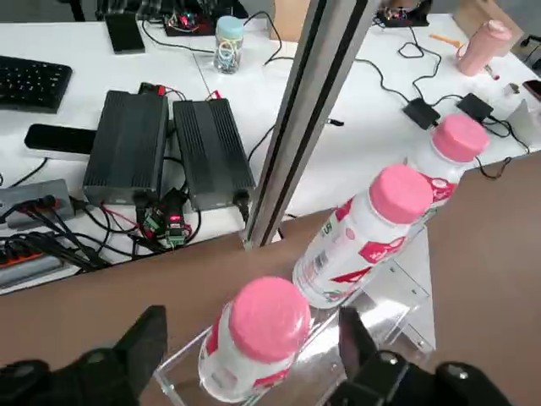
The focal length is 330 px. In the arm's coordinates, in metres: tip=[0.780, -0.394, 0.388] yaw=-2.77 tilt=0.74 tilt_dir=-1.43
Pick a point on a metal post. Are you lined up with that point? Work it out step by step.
Metal post: pixel (296, 127)
Where the gripper would land, going straight down: (254, 314)
Gap right in the image ≈ 0.049 m
Gap up in the image ≈ 0.225 m
Image right, in the arm's axes = (cos(yaw), sin(yaw)) = (cos(-2.77), sin(-2.77)) = (-0.932, -0.363)
Image up, in the arm's axes = (-sin(yaw), cos(yaw)) = (0.363, -0.932)
Move = gap right × image right + gap up × image up = 0.049 × (-0.932, -0.363) + 0.225 × (0.363, -0.932) = (0.036, -0.227) m
New position = tip + move = (0.780, -0.394) + (0.036, -0.227) = (0.816, -0.621) m
Distance to move = √(0.036² + (-0.227)²) = 0.230 m
Lined up (within 0.02 m)? 0.230 ≥ 0.02, so no
